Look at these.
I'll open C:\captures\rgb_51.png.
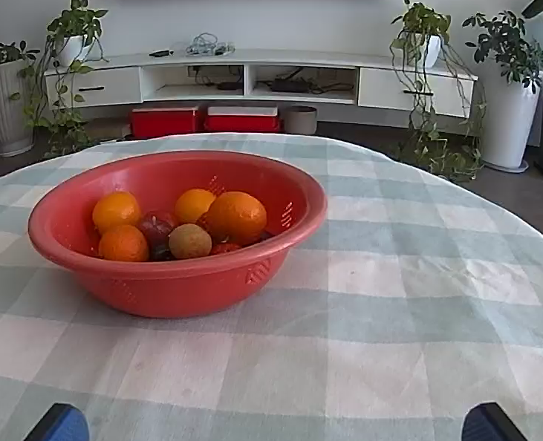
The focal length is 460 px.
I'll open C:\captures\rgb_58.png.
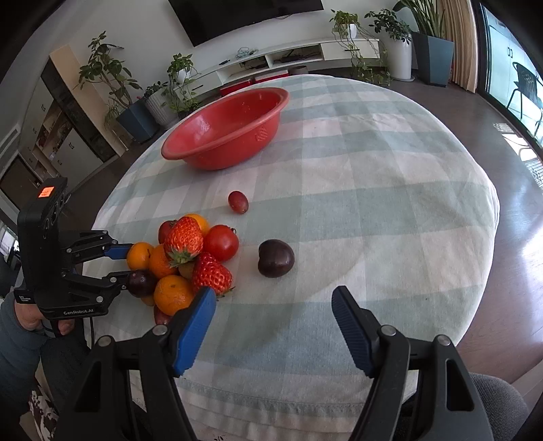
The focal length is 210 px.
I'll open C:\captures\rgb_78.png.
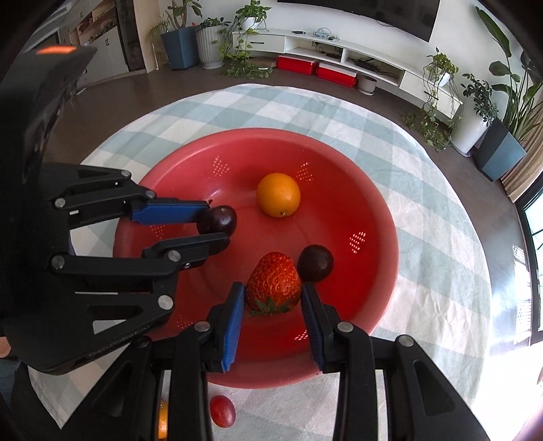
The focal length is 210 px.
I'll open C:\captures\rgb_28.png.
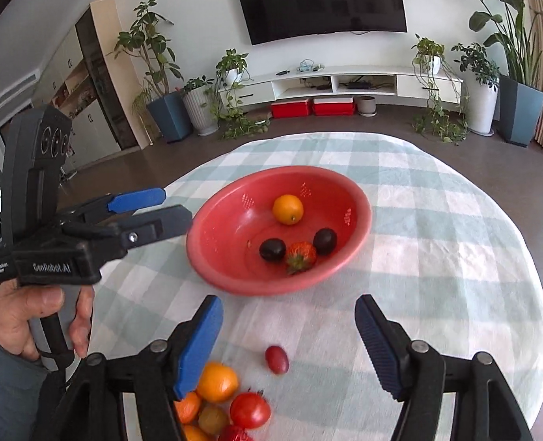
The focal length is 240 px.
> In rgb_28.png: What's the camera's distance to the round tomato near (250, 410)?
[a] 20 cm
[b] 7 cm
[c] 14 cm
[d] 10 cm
[c]
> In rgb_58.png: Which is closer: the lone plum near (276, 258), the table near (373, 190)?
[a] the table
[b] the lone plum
[b]
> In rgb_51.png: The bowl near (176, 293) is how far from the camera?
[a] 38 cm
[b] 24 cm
[b]
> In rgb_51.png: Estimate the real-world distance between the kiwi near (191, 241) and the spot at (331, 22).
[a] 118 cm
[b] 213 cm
[b]
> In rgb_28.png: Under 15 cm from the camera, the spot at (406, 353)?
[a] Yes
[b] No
[a]
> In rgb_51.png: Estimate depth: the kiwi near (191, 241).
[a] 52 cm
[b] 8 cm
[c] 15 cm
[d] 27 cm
[d]
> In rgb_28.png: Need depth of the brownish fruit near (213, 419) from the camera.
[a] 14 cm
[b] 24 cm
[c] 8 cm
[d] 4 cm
[a]
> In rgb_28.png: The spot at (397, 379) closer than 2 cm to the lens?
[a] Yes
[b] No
[b]
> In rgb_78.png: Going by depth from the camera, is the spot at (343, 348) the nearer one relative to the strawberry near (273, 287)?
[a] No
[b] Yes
[b]
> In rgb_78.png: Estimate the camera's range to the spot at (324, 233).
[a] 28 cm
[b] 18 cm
[b]
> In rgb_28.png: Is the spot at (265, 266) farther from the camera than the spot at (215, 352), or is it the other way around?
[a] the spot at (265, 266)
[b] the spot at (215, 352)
[a]
